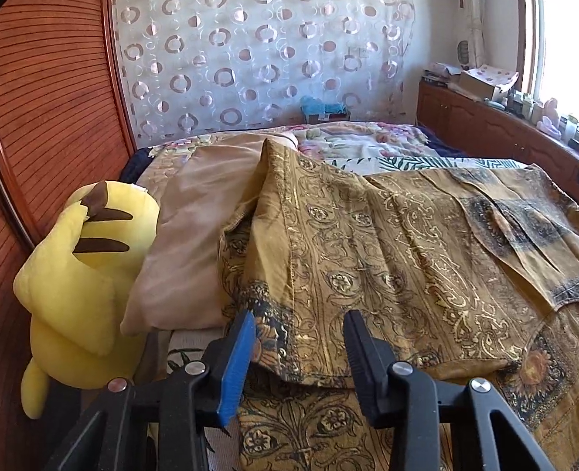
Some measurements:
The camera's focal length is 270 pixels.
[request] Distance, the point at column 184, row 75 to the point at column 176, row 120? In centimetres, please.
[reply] around 33 cm
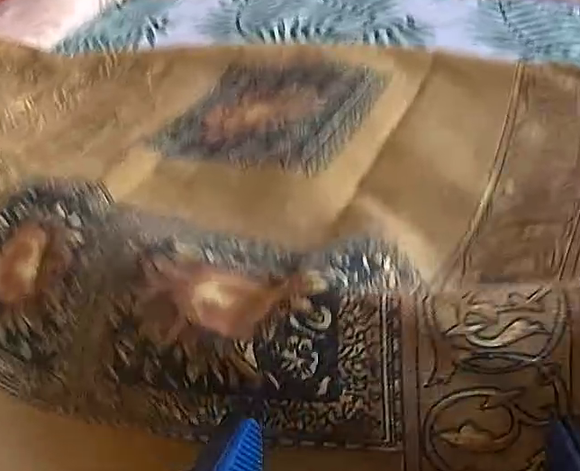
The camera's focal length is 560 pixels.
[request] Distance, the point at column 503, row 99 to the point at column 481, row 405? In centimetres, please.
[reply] around 18 cm
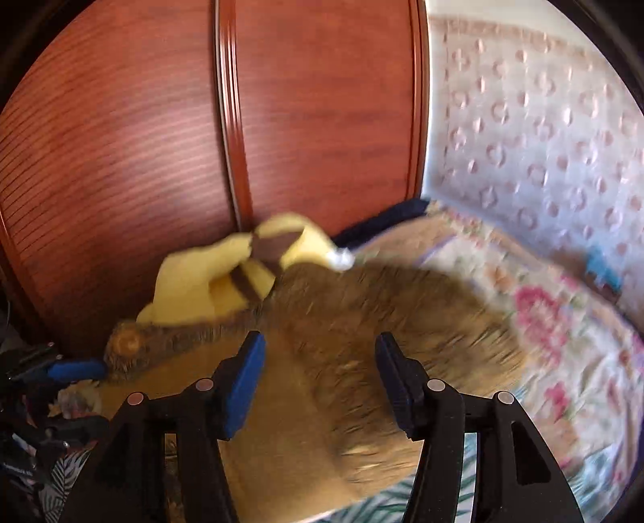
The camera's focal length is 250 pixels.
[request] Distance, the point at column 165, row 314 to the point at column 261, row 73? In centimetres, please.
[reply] around 56 cm
